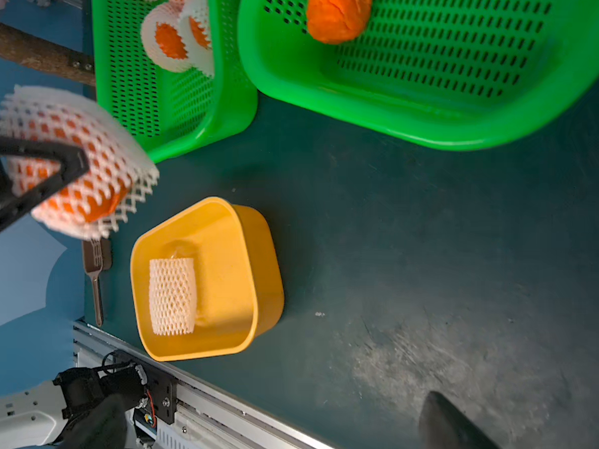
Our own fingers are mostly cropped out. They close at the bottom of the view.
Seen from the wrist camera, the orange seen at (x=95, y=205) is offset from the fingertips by 12cm left.
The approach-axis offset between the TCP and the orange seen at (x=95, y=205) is 15cm.
